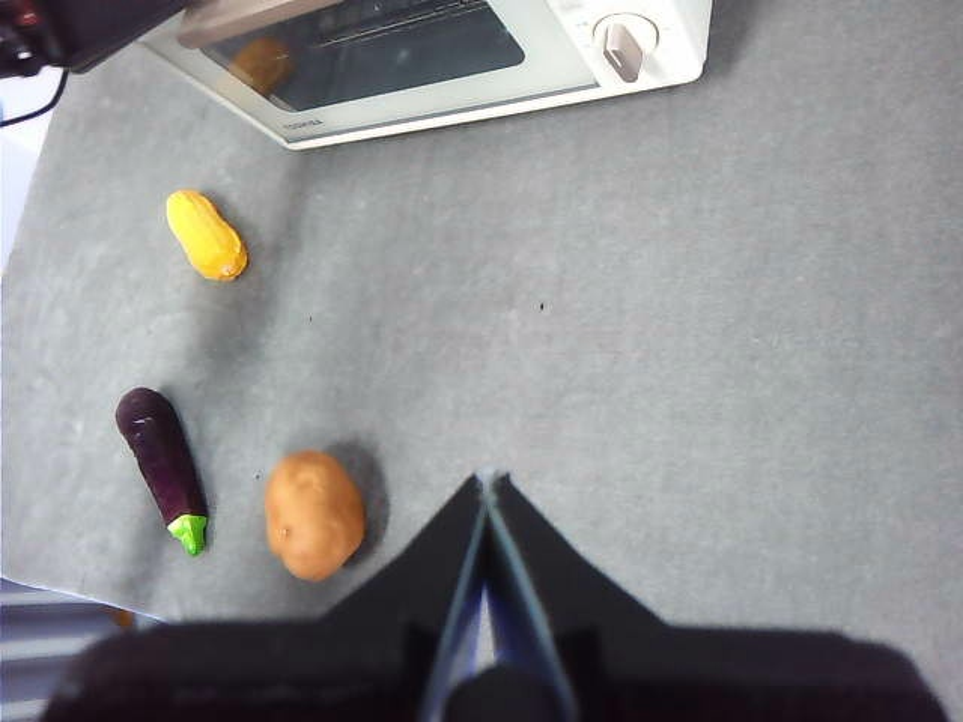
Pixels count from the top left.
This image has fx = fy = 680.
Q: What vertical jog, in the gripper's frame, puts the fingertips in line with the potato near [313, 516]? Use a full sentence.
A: The TCP, moving up or down in the gripper frame to center on the potato near [313, 516], needs to go 18.7cm down.
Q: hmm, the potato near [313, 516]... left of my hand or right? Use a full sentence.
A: The side of the gripper that the potato near [313, 516] is on is the left.
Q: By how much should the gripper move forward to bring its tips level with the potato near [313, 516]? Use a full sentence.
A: The approach depth from the fingertips to the potato near [313, 516] is about 26.5cm.
